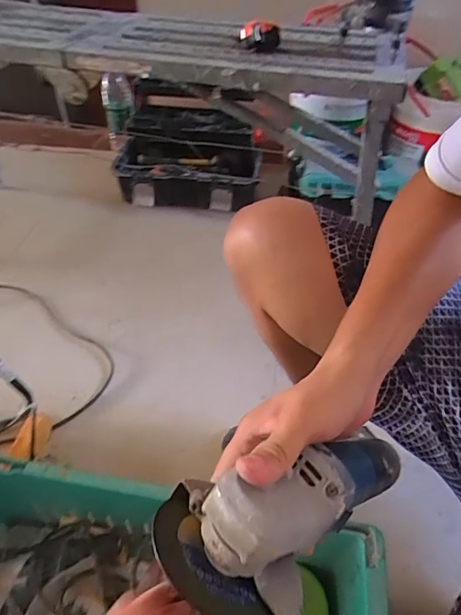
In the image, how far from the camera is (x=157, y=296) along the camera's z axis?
1.11 m

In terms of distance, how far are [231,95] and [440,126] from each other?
0.73 metres

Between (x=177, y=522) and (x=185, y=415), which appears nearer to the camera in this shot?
(x=177, y=522)

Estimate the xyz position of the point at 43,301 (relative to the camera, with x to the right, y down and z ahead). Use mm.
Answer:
(-480, -16, 1086)

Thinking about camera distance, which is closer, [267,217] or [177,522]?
[177,522]

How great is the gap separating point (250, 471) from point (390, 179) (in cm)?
113.6

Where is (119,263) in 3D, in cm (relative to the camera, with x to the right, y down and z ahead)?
(-30.6, -12.1, 116.8)

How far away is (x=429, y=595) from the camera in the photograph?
0.69 meters

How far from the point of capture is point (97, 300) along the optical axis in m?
1.08

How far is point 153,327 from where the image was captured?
106.4 cm

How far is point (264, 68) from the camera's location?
2.234 feet

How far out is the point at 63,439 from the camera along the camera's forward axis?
855 millimetres

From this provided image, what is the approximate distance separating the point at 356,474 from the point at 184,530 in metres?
0.17

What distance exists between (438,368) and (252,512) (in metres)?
0.29

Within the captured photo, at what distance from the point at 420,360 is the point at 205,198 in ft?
3.35

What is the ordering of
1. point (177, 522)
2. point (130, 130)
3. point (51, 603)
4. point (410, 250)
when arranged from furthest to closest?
point (130, 130), point (51, 603), point (410, 250), point (177, 522)

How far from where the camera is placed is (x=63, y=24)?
33.36 inches

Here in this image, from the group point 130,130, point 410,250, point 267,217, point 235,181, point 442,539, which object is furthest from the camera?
point 130,130

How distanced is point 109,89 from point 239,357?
1085 millimetres

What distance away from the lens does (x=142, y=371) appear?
0.99m

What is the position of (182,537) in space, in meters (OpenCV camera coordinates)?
(-0.031, 0.150, 0.276)

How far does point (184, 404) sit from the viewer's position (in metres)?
0.94
